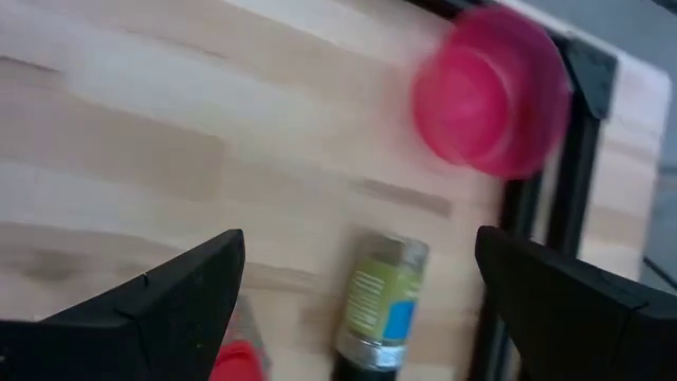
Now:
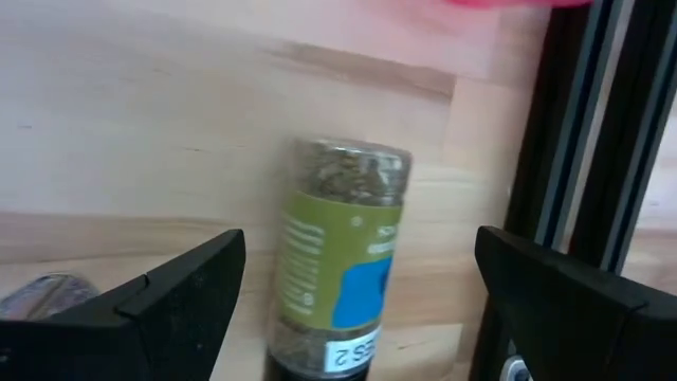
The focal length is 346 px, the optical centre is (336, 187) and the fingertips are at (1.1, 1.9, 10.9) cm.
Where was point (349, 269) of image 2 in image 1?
[394, 303]
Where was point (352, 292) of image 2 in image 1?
[395, 318]
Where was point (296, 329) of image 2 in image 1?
[362, 339]
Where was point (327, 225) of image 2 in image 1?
[384, 278]
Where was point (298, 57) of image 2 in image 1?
[367, 186]
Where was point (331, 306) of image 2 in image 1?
[383, 325]
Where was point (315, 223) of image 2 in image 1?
[378, 276]
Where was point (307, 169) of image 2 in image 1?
[377, 248]
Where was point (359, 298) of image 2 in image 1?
[397, 322]
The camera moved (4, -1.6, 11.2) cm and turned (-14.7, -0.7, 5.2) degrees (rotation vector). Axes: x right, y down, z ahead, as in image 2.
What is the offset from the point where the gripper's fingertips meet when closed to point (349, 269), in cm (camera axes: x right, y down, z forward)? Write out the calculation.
Match in image 1: (394, 303)
Lens distortion: small
Corrected for the turn = (394, 303) rotated by (14.7, 0.7, -5.2) degrees = (401, 205)
Shift in y = 205 - 269 = -64 px
Pixels from centre = 205 - 187 = 18 px
Depth = (focal length · move down - pixels from centre · move ahead) / shift = (346 · (-1.6) - 18 · 11.2) / (-64) = (-553.6 - 201.6) / (-64) = -755.2 / (-64) = 11.8 cm
Right of the camera = (x - centre x) · depth / focal length = (349 - 336) · 11.8 / 346 = 0.4 cm
Down from the camera = (y - centre y) · depth / focal length = (269 - 187) · 11.8 / 346 = 2.8 cm
Offset = (right, down, depth) - fingertips = (0.4, 2.8, 11.8) - (1.1, 1.9, 10.9) = (-0.7, 0.9, 0.9) cm
If I closed now, would that point be between the fingertips? maybe
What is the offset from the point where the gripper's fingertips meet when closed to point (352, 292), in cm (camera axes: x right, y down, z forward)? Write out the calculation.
Match in image 1: (395, 318)
Lens distortion: small
Corrected for the turn = (395, 318) rotated by (14.7, 0.7, -5.2) degrees = (403, 218)
Shift in y = 218 - 292 = -74 px
Pixels from centre = 218 - 187 = 31 px
Depth = (focal length · move down - pixels from centre · move ahead) / shift = (346 · (-1.6) - 31 · 11.2) / (-74) = (-553.6 - 347.2) / (-74) = -900.8 / (-74) = 12.2 cm
Right of the camera = (x - centre x) · depth / focal length = (352 - 336) · 12.2 / 346 = 0.6 cm
Down from the camera = (y - centre y) · depth / focal length = (292 - 187) · 12.2 / 346 = 3.7 cm
Offset = (right, down, depth) - fingertips = (0.6, 3.7, 12.2) - (1.1, 1.9, 10.9) = (-0.5, 1.8, 1.3) cm
If I closed now, would that point be between the fingertips? no
